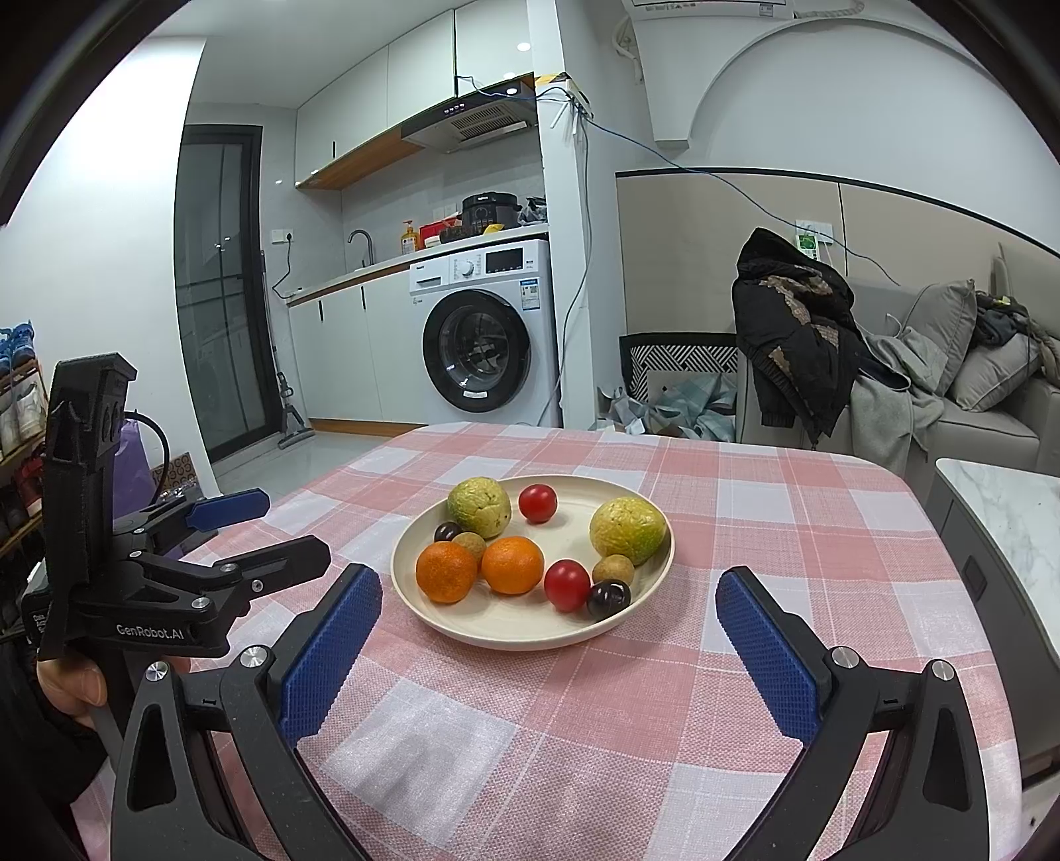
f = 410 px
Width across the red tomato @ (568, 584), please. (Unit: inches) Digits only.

1.1

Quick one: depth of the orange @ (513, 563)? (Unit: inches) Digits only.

10.2

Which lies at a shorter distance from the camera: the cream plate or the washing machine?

cream plate

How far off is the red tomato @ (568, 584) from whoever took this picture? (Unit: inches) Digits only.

9.3

